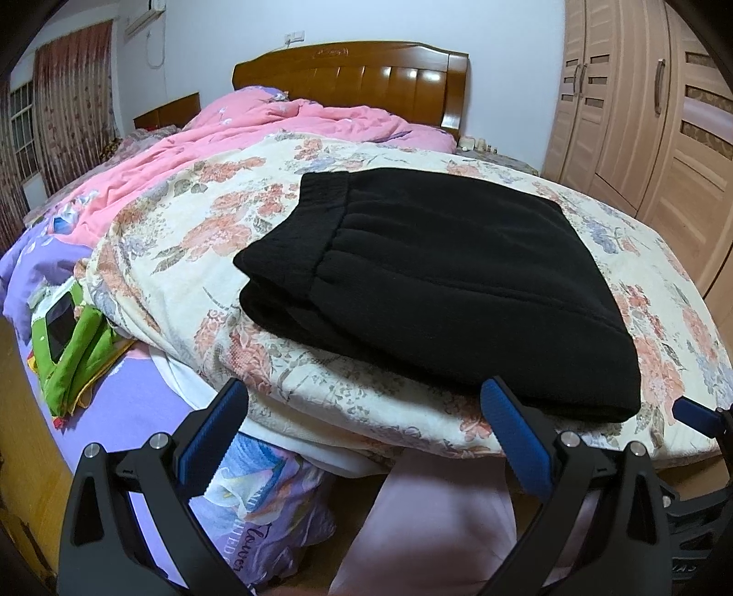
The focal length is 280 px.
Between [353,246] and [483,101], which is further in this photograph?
[483,101]

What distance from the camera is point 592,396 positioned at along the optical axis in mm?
121

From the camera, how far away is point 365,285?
15.1 cm

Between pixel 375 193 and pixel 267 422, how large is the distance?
0.738ft

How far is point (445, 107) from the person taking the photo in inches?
55.66

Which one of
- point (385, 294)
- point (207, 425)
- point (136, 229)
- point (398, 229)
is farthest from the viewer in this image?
point (136, 229)

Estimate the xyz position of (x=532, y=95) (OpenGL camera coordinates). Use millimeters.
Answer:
(1071, 1332, -1206)

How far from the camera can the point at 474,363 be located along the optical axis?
0.13 metres

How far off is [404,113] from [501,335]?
70.46 inches

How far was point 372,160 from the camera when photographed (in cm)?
50.0

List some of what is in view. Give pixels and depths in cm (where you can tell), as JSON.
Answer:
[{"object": "headboard", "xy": [352, 77], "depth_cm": 141.5}, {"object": "purple sheet", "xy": [123, 390]}, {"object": "pink blanket", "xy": [238, 137], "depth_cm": 86.9}, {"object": "floral quilt", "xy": [192, 256], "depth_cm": 27.3}, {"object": "wooden wardrobe", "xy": [642, 114]}]

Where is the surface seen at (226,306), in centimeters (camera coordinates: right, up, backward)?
(-11.9, -0.3, -22.5)

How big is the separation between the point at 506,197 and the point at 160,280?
1.259 feet

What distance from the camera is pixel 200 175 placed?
44.8 centimetres

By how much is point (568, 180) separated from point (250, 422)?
161.8cm

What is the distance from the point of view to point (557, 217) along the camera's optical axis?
259 mm

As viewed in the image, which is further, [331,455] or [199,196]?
[199,196]

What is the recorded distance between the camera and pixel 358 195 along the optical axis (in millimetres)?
238
